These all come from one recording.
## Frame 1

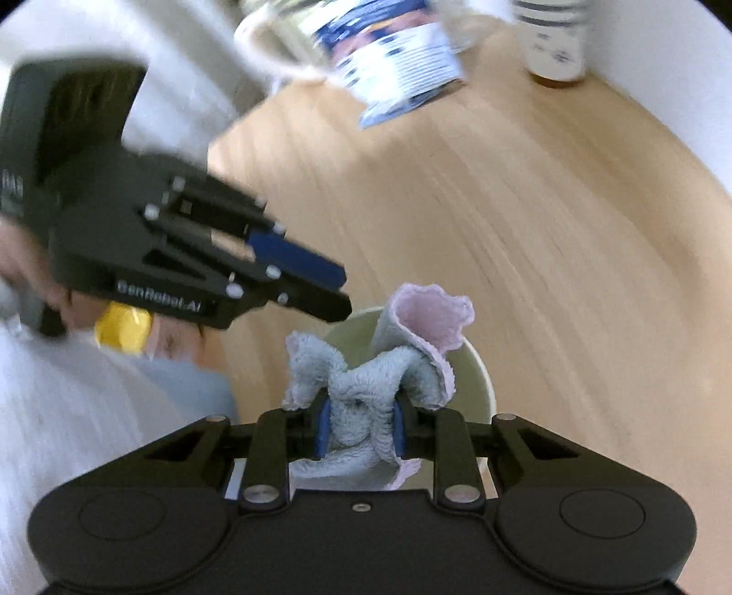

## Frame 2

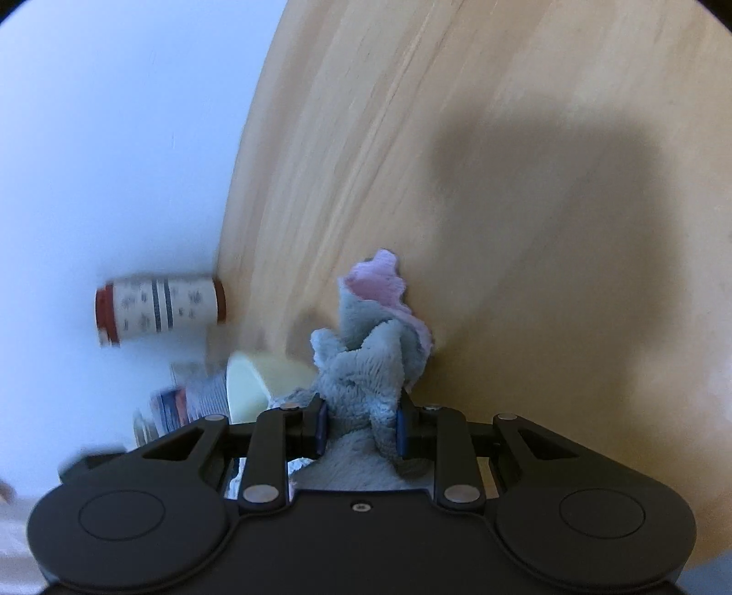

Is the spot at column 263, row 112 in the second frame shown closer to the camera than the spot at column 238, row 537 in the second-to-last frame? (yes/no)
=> No.
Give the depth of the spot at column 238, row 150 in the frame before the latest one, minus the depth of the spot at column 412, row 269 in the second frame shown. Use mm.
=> 300 mm.
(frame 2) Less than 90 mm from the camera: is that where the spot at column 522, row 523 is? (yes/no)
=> Yes.
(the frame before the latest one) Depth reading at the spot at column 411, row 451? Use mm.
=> Roughly 95 mm.
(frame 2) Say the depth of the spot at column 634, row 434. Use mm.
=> Roughly 70 mm.
